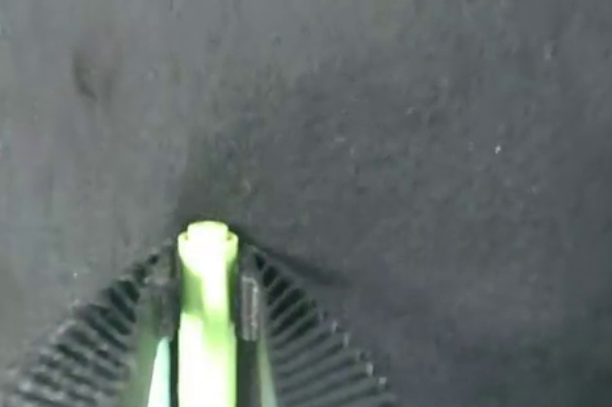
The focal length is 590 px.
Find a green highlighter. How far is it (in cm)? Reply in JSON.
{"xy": [206, 390], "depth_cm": 12.3}
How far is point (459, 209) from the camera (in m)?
0.115
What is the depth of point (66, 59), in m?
0.110
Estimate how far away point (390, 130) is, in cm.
11.1
